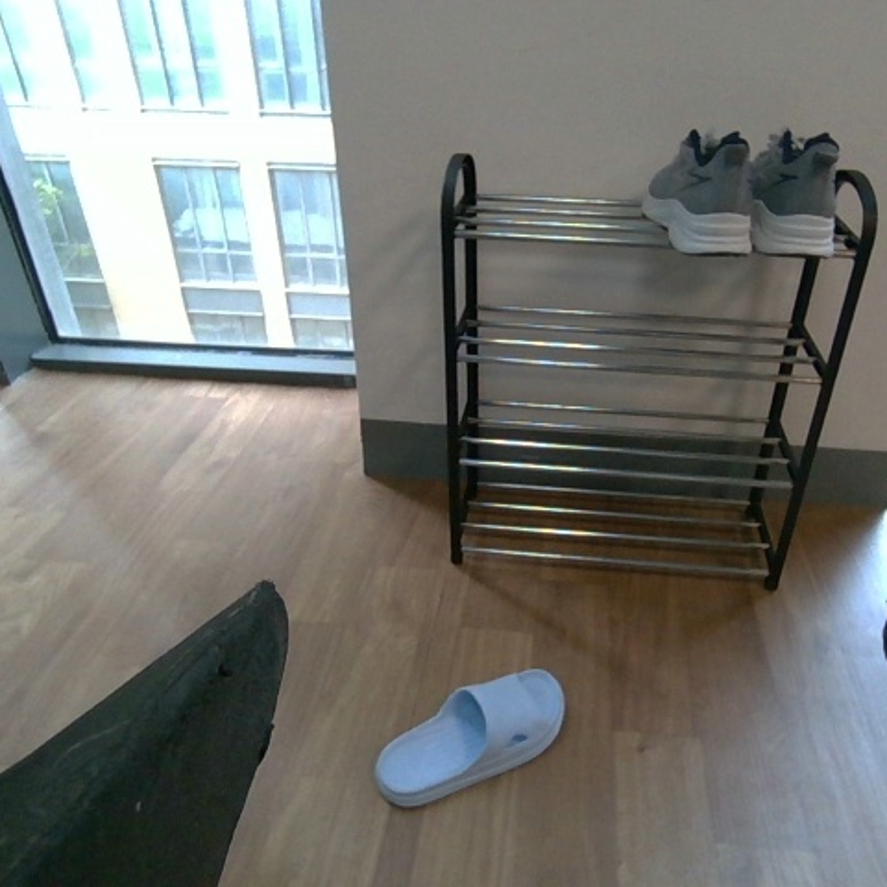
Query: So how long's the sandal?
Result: 222 millimeters.
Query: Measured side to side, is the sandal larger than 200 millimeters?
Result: No.
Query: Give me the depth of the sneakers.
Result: 729 millimeters.
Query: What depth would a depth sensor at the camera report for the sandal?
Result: 790 millimeters.
